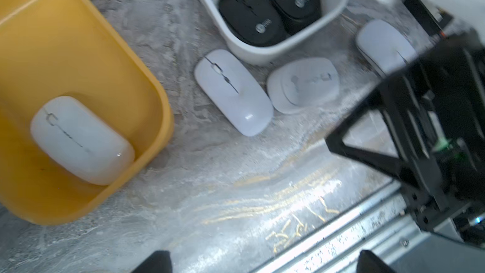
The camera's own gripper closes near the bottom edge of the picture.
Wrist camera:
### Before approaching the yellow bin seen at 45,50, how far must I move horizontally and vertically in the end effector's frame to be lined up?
Left 25.8 cm, up 7.0 cm.

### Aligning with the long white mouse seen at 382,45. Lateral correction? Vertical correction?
Right 16.4 cm, up 7.2 cm.

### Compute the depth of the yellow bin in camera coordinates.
24.8 cm.

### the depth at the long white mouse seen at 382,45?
29.3 cm.

